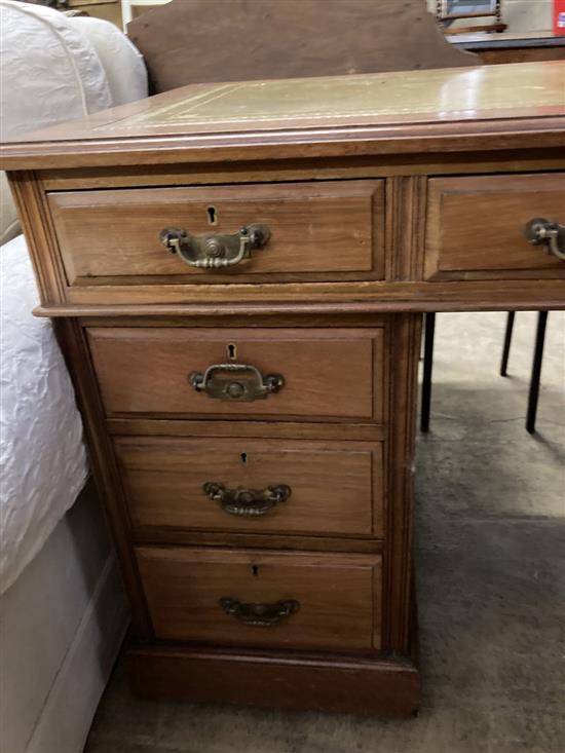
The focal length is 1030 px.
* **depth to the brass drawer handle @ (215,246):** 1.11 m.
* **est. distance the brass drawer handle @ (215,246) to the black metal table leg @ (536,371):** 0.97 m.
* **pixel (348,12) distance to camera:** 1.63 m.
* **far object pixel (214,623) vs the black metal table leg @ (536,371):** The black metal table leg @ (536,371).
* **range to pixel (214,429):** 1.24 m.
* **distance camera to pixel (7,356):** 1.16 m.
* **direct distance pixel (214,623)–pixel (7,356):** 0.47 m.
